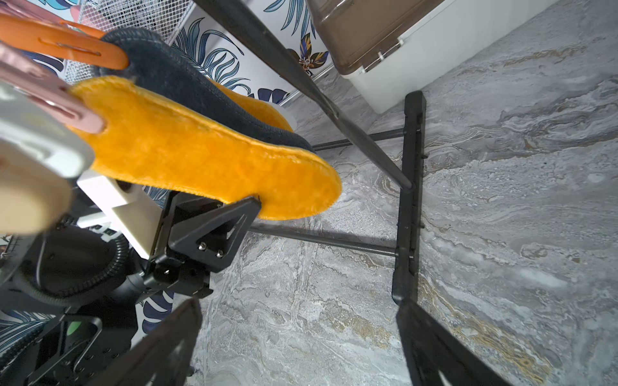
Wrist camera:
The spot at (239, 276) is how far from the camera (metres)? Roughly 0.554 metres.
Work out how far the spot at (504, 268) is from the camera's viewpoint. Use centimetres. The spot at (504, 268) sits about 25.6 centimetres away.
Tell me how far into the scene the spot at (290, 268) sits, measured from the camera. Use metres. Approximately 0.460 metres.
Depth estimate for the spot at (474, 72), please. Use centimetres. 33.3 centimetres from the camera.
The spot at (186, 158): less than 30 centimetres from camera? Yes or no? yes
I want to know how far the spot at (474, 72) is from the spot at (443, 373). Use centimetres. I'd say 40.9 centimetres.
